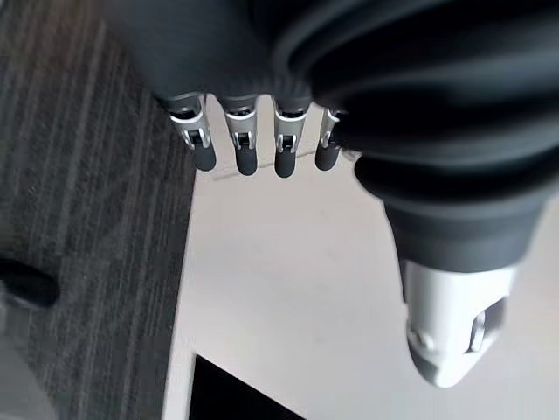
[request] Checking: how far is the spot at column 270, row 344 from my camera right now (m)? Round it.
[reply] About 0.47 m.
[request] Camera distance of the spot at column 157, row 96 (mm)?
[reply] About 105 mm.
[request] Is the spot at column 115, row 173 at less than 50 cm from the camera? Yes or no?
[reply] No.
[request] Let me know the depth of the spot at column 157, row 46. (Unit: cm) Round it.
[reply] About 7 cm.
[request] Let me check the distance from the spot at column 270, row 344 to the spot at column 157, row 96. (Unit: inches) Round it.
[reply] About 18 in.
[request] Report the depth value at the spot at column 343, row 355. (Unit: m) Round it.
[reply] About 0.38 m.
